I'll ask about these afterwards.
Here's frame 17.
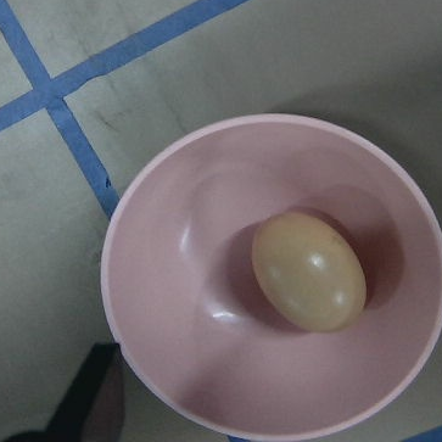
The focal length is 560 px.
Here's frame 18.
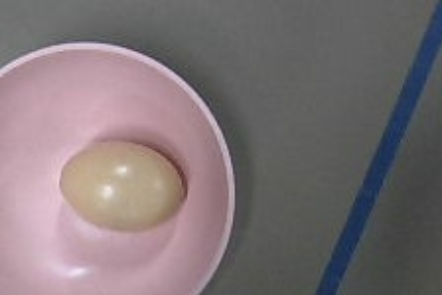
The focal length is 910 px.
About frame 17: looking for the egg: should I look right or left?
Right.
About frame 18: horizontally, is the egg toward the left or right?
Left.
